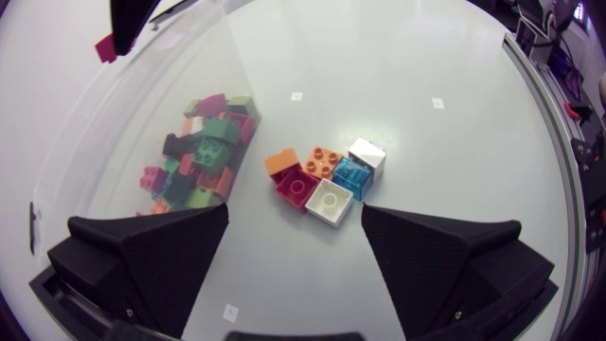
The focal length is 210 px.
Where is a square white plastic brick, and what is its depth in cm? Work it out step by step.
Pixel: (329, 203)
Edge pixels: (313, 192), (346, 211)
Size in the image = √((346 − 313)² + (211 − 192)²) = 38 px
True size ≈ 3.4 cm
Depth = focal length × true size ÷ size in the image = 210 × 3.4 ÷ 38 = 18.8 cm
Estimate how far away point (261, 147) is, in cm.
26.4
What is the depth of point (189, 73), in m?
0.15
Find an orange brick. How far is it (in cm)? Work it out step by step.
Pixel: (323, 160)
Edge pixels: (316, 176), (328, 149)
Size in the image = √((328 − 316)² + (176 − 149)²) = 30 px
True size ≈ 3.0 cm
Depth = focal length × true size ÷ size in the image = 210 × 3.0 ÷ 30 = 21.0 cm
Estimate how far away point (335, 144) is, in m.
0.24
